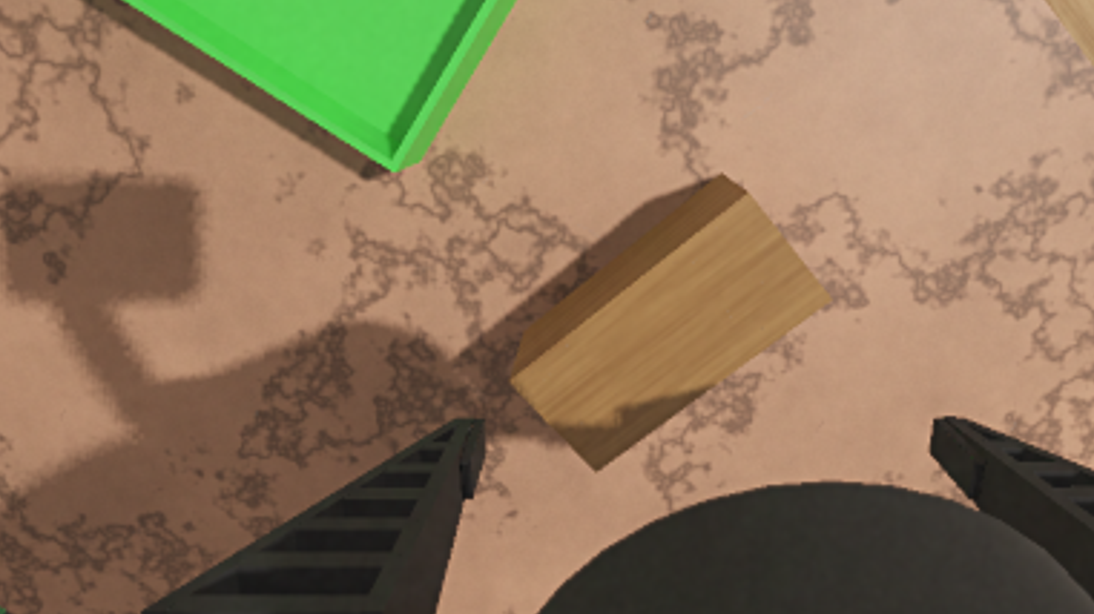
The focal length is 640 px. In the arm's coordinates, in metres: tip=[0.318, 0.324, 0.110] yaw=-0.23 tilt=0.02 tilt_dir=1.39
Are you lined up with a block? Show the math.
Block: pixel (664, 322)
Spot straight below the gripper: (680, 347)
Gap right in the picture ≈ -0.005 m
Gap up in the picture ≈ 0.007 m
Picture right, in the arm's axes = (cos(yaw), sin(yaw)) = (cos(-0.23), sin(-0.23)) = (0.974, -0.228)
Picture up, in the arm's axes = (-sin(yaw), cos(yaw)) = (0.228, 0.974)
Move = gap right · picture right + gap up · picture up = -0.005 · (0.974, -0.228) + 0.007 · (0.228, 0.974) = (-0.003, 0.008) m
New position = tip + move = (0.318, 0.324) + (-0.003, 0.008) = (0.315, 0.332) m
Length of the move = √((-0.003)² + 0.008²) = 0.009 m
Lined up (within 0.02 m)? 0.009 < 0.02, so yes
